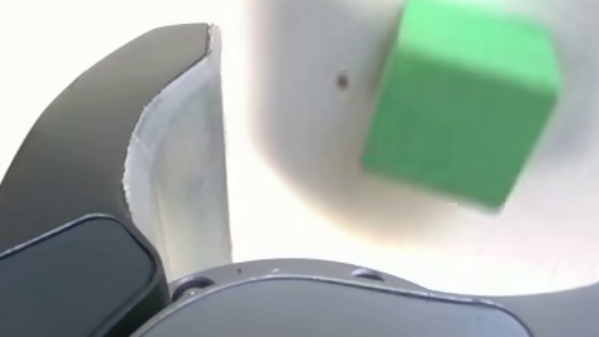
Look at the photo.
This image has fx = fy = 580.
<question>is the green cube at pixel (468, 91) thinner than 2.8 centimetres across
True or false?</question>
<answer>False</answer>
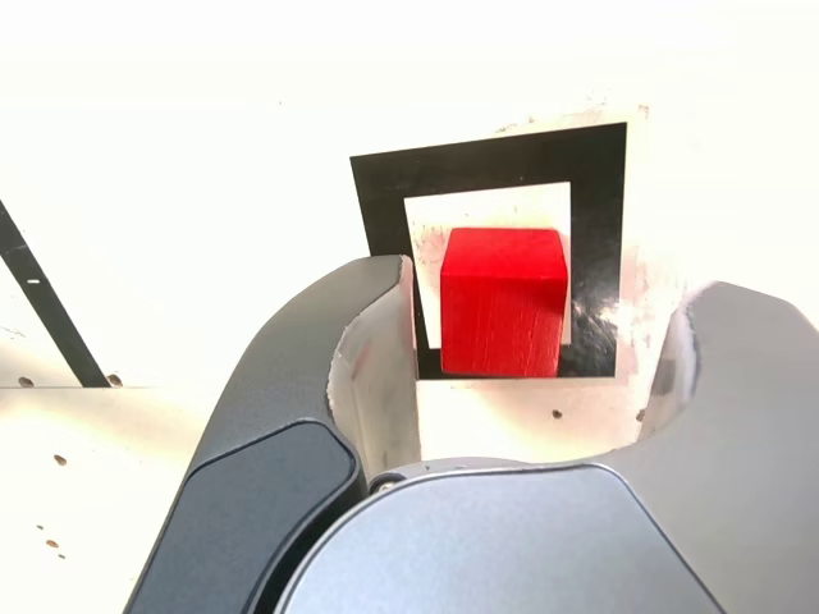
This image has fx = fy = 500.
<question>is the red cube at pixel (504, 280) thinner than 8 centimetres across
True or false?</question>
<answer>True</answer>
